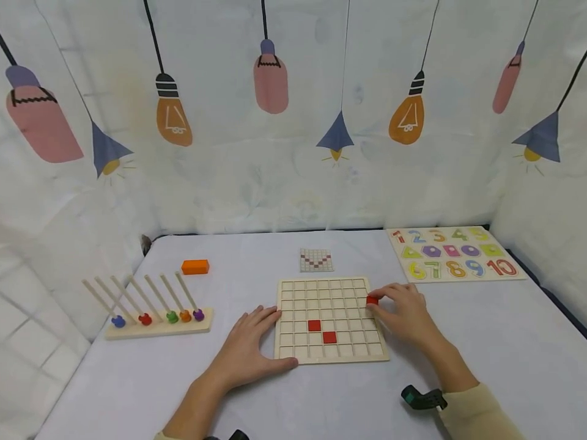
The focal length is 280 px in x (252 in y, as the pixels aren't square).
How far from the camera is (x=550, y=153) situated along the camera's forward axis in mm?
651

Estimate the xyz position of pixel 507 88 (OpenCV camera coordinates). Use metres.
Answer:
(0.483, -0.330, 0.618)

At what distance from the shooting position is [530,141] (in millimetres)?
703

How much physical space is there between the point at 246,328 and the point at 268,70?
59.1 cm

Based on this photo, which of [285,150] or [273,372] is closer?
[273,372]

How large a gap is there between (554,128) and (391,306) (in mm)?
597

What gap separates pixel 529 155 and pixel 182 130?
865 millimetres

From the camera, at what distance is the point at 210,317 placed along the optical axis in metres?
0.62

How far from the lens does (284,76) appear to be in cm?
60.8

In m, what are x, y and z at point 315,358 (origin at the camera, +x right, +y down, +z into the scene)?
(0.043, 0.297, 0.546)

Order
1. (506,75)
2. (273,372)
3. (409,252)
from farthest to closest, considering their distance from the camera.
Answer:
1. (409,252)
2. (506,75)
3. (273,372)

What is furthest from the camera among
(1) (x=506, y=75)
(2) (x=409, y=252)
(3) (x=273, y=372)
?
(2) (x=409, y=252)

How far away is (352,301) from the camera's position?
0.65 metres

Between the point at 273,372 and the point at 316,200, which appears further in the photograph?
the point at 316,200

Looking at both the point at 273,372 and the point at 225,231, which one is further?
the point at 225,231

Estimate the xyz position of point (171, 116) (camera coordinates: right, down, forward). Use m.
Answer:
(-0.275, -0.259, 0.654)

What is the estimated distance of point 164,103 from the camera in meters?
0.64

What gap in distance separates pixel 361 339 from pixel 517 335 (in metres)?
0.34

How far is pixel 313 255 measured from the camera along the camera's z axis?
2.562 feet

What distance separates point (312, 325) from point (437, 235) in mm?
501

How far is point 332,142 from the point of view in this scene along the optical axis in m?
0.69

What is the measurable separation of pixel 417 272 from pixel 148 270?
2.269 ft

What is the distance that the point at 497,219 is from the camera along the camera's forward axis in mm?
860
